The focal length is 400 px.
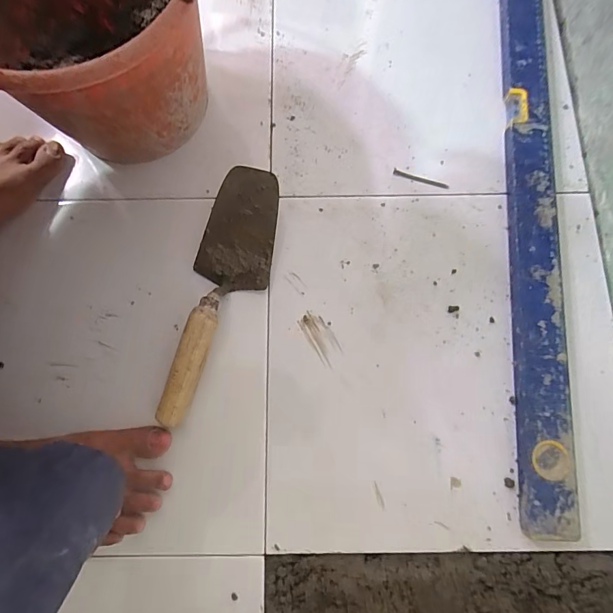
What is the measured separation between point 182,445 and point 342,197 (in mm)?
346

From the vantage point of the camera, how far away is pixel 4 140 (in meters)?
0.52

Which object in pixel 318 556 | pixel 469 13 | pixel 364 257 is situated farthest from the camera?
pixel 469 13

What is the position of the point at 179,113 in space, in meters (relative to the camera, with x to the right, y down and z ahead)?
(-0.146, -0.223, 0.461)

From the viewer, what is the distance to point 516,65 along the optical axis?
517 mm

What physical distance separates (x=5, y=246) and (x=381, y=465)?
1.677 ft

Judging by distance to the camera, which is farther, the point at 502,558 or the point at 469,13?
the point at 469,13

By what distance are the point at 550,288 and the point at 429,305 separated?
0.435 feet

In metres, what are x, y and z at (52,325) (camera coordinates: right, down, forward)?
(-0.299, 0.022, 0.469)

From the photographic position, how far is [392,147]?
51.4 centimetres

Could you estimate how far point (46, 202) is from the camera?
50.1 centimetres

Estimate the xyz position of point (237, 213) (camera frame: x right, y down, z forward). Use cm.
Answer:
(-7.8, -10.6, 45.3)

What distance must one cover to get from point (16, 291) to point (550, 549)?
65.1cm

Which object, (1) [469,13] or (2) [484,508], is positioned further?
(1) [469,13]

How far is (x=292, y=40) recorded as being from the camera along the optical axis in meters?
0.55

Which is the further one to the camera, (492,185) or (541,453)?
(492,185)

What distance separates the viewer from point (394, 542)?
40.8 cm

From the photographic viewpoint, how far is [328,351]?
17.93 inches

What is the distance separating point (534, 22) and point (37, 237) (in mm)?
698

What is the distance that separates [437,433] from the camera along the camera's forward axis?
17.07 inches

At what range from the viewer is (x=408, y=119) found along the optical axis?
52.4cm

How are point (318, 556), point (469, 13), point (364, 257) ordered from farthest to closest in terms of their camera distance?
point (469, 13) → point (364, 257) → point (318, 556)

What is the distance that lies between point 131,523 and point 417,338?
1.171 ft
